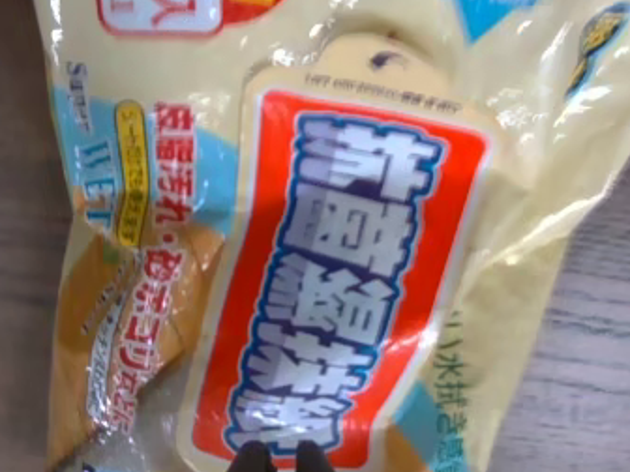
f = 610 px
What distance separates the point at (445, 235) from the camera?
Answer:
11.4 cm
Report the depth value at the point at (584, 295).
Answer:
16.6 cm
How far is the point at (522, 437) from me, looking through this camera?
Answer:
18.8 cm
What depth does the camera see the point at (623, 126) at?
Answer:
12.1 cm
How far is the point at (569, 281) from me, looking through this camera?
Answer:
16.4 cm
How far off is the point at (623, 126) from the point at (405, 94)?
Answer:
4.6 cm
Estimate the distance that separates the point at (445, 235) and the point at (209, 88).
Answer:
5.0 cm
